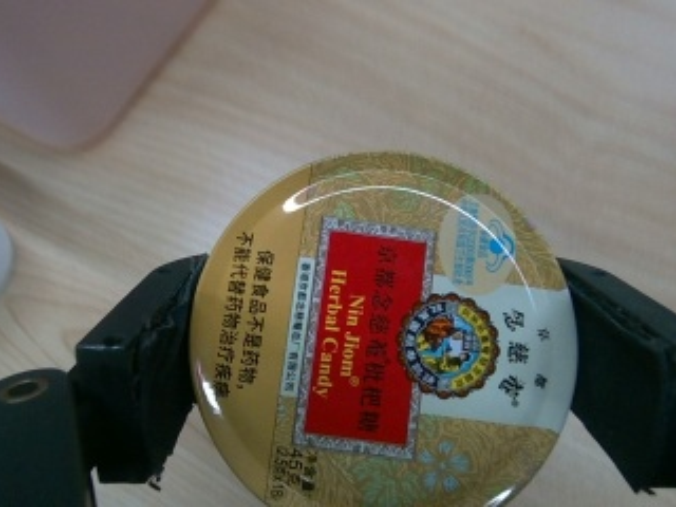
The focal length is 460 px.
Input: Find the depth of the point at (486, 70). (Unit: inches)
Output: Somewhere near 8.6 inches.
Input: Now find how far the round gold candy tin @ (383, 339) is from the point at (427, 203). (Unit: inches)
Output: I'd say 1.0 inches.
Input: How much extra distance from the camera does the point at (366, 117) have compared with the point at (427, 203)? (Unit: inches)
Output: Roughly 5.1 inches.
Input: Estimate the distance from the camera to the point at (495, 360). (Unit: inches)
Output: It's about 3.0 inches away.
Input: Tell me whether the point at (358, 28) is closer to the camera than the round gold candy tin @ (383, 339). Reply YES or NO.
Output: NO
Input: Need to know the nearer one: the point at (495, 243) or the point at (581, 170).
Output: The point at (495, 243), it seems.
